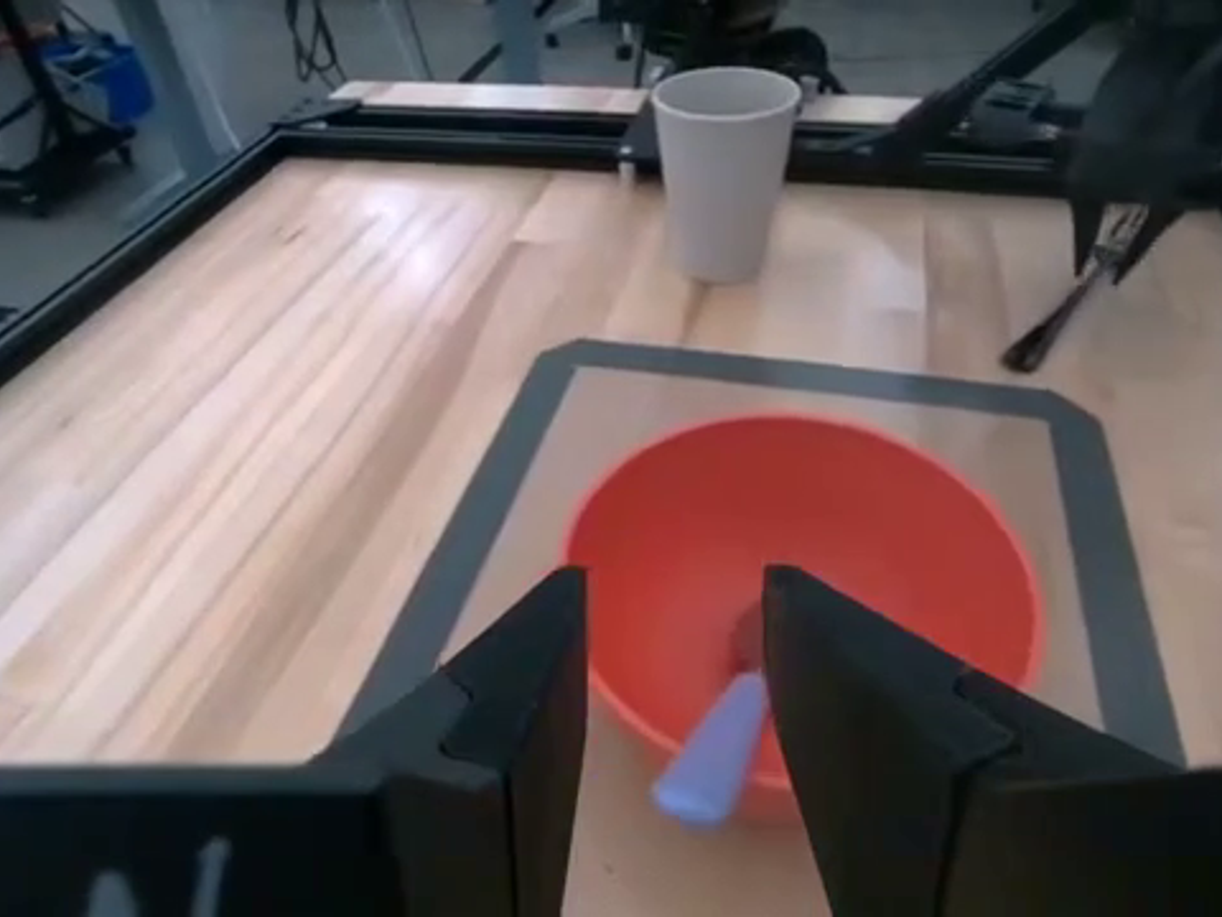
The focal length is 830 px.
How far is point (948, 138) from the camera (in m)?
0.612
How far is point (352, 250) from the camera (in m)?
0.587
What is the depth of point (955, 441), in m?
0.408
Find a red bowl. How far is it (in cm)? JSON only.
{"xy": [754, 492], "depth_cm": 33.0}
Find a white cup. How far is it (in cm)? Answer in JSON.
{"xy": [714, 205], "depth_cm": 48.6}
